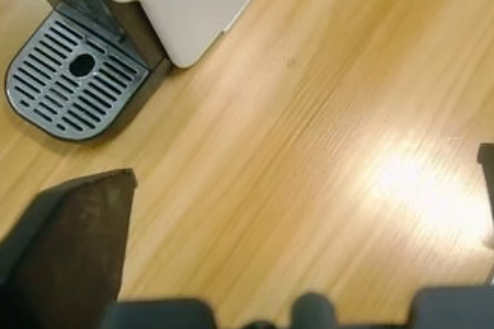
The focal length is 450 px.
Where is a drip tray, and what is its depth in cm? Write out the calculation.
Location: (70, 83)
Endpoints: (20, 51), (119, 112)
Size in the image = √((119 - 20)² + (112 - 51)²) = 116 px
Real size ≈ 8.3 cm
Distance = focal length × real size / size in the image = 450 × 8.3 / 116 = 32.2 cm
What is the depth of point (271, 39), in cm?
35.5
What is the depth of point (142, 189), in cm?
33.1
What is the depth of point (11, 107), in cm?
31.0
